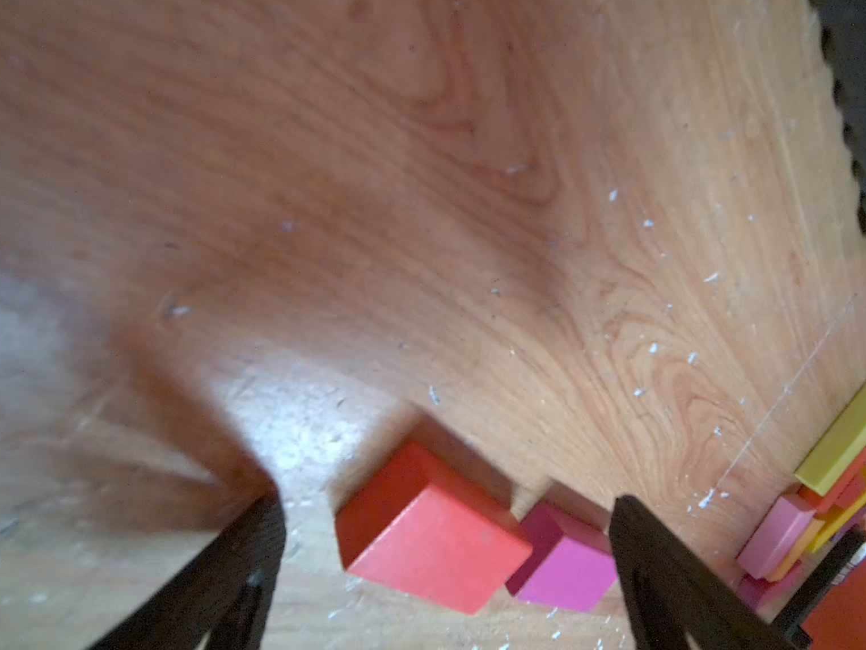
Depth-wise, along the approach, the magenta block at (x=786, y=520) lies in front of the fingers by 11 centimeters.
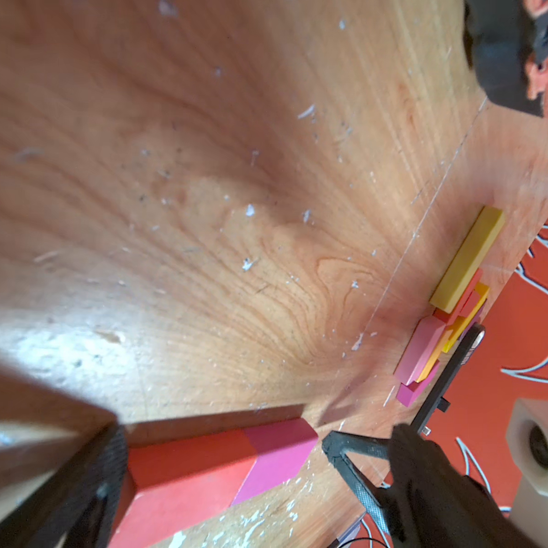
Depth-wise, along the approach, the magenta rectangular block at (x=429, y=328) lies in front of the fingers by 16 centimeters.
